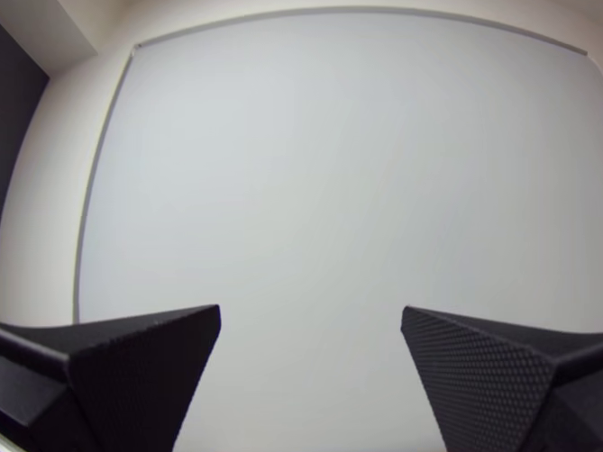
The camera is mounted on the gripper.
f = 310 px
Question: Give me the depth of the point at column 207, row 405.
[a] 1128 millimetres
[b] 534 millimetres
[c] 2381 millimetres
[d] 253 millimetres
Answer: b

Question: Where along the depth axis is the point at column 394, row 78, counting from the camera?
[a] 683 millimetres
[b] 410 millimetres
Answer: a

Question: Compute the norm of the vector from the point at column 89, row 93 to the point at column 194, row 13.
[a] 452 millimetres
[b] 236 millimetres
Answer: a

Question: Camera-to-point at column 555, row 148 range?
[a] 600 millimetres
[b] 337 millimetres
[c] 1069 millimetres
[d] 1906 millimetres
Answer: a

